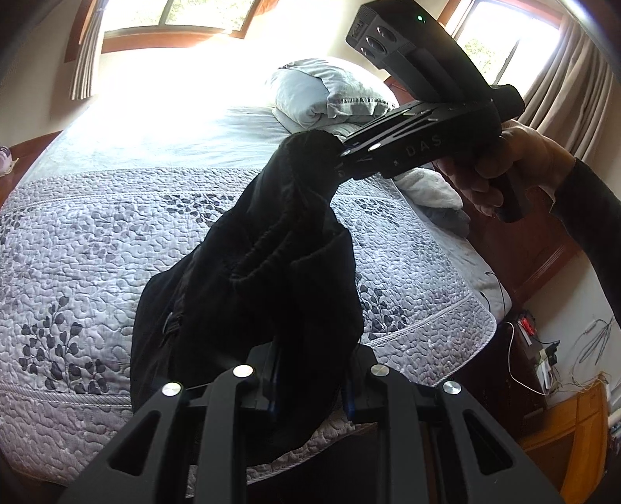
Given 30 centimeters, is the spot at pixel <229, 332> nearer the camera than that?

yes

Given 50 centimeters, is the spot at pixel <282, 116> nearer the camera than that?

no

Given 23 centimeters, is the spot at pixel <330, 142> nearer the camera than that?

yes

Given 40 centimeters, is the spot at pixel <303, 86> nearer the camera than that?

no

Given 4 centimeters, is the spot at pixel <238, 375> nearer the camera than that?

no

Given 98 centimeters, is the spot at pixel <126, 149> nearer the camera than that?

yes

